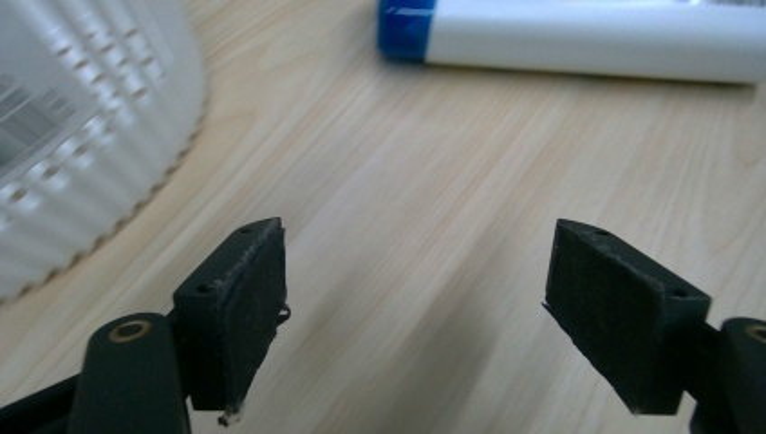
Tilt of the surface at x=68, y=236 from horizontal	86°
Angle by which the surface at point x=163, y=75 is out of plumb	3°
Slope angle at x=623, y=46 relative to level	77°
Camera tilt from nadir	23°
